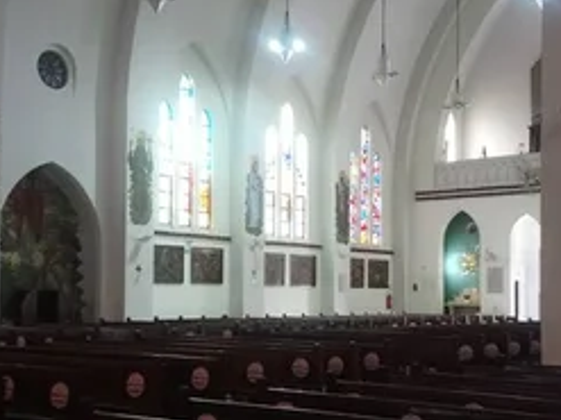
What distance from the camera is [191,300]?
20.6m

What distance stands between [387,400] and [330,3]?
61.6 ft

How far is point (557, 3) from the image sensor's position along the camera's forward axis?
450 inches

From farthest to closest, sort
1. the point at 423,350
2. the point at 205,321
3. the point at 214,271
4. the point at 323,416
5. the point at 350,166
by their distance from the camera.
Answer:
1. the point at 350,166
2. the point at 214,271
3. the point at 205,321
4. the point at 423,350
5. the point at 323,416

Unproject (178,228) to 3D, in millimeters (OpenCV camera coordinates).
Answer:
(-2307, 420, 20466)

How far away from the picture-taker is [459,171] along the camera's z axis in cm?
2619

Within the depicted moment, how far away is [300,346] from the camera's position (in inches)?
373

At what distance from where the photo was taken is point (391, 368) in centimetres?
972

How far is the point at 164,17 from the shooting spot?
19.8 metres

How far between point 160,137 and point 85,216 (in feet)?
9.06

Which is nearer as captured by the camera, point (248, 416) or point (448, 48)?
point (248, 416)

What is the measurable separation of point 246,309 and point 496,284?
772 cm

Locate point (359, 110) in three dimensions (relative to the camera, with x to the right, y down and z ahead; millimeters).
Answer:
(2223, -2778, 25504)

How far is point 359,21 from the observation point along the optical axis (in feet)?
78.0

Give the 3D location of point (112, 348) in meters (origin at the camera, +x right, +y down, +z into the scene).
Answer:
(-1.78, 1.47, 9.52)

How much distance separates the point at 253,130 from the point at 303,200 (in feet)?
9.40

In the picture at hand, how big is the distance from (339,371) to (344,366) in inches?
2.9

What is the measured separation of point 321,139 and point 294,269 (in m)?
3.63

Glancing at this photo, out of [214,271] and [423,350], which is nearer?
[423,350]

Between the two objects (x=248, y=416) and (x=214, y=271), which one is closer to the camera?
(x=248, y=416)

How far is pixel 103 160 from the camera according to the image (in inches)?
742

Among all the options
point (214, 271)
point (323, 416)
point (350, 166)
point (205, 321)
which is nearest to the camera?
point (323, 416)

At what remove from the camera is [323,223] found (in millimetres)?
24569
